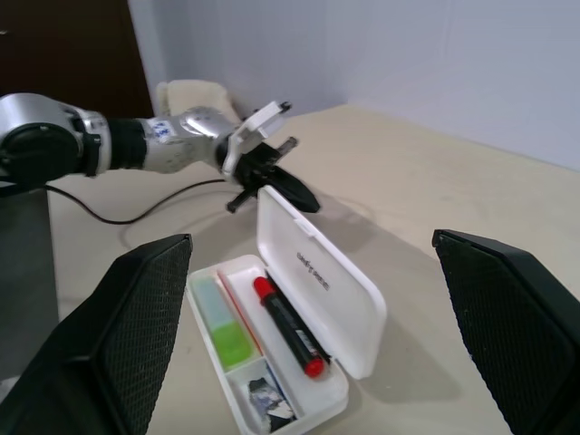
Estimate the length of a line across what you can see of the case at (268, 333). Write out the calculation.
Physical span ~ 14.1 cm
Edge pixels: (221, 383), (344, 255)
Span in the image = sqrt((344 - 221)**2 + (383 - 255)**2) = 178 px
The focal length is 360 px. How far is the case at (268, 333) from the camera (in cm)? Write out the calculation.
Depth = focal length * physical span / span in the image = 360 * 14.1 / 178 = 28.5 cm
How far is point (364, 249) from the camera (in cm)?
44.0
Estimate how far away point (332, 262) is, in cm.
27.7
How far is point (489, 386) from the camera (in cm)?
7.5
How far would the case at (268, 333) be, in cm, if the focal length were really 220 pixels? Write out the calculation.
Depth = focal length * physical span / span in the image = 220 * 14.1 / 178 = 17.4 cm
